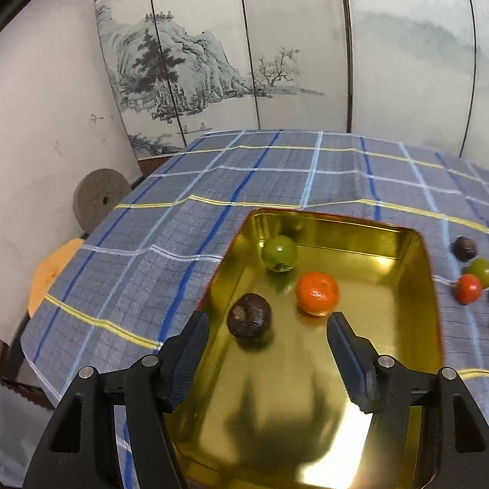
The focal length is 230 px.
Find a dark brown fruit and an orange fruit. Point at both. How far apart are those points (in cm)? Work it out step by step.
Dark brown fruit: at (249, 317), depth: about 17.4 cm
Orange fruit: at (318, 293), depth: about 18.3 cm
Difference across the image: about 5.7 cm
Depth difference = 18.3 - 17.4 = 0.9 cm
Total distance = sqrt(difference across the image^2 + depth difference^2) = sqrt(5.7^2 + 0.9^2) = 5.8 cm
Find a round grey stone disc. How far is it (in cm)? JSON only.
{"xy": [100, 198], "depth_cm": 119.3}
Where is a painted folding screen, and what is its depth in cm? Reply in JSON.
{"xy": [228, 68], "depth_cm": 84.9}
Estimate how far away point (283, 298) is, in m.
0.216
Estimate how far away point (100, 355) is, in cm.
17.6
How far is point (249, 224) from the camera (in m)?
0.228
